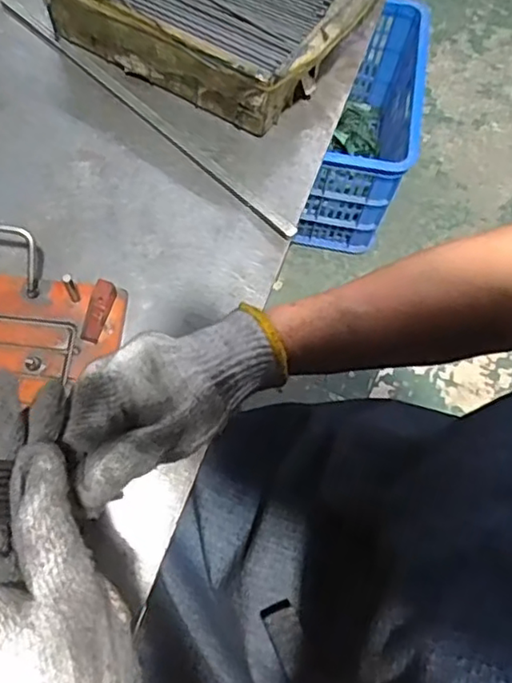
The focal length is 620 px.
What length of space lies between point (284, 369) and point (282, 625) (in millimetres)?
216

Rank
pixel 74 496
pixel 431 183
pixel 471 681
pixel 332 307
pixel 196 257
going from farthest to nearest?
pixel 431 183
pixel 196 257
pixel 332 307
pixel 74 496
pixel 471 681

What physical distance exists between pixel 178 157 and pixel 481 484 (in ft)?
1.16

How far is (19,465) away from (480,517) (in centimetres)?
18.6

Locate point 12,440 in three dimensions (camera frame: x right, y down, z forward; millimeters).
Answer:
(-98, 39, 247)

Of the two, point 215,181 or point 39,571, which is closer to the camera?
point 39,571

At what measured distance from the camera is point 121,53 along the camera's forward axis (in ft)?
1.70

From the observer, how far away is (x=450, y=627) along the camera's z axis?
25.4 cm

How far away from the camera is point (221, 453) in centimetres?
57.4

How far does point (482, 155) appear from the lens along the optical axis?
1.39m

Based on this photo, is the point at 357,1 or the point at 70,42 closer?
the point at 357,1

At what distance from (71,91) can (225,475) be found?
36.7 cm

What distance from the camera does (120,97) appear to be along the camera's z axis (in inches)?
20.56

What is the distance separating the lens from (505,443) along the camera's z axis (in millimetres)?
275

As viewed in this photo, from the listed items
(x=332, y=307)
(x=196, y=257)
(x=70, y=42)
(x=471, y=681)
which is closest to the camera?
(x=471, y=681)

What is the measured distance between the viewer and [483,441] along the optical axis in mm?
288

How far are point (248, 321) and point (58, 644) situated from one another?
17.7 centimetres

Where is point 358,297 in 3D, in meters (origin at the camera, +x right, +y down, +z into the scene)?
(0.058, -0.025, 0.356)

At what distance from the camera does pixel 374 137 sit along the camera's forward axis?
135.9cm

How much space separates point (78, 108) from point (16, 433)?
36.3cm

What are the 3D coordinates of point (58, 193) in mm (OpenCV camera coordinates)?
(-161, -120, 487)

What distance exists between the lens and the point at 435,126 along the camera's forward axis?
1410 millimetres

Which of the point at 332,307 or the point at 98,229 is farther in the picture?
the point at 98,229
